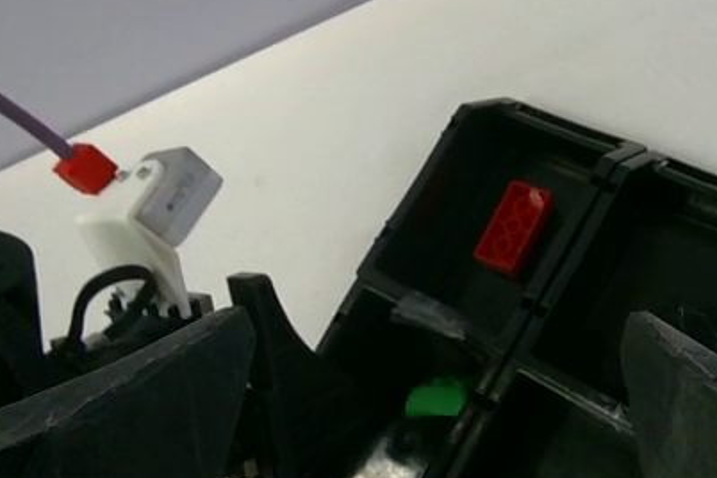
For a two-finger grasp, how wide is the red lego near (x=512, y=225)? [millimetres] Leave out the unit. 37
Tell me how long the red lego near (x=512, y=225) is, end to end. [millimetres] Leave out the unit. 66
Tell me how far into the scene the green lego near (x=437, y=398) sits, measured from the camera. [millimetres] Leave out the unit. 469
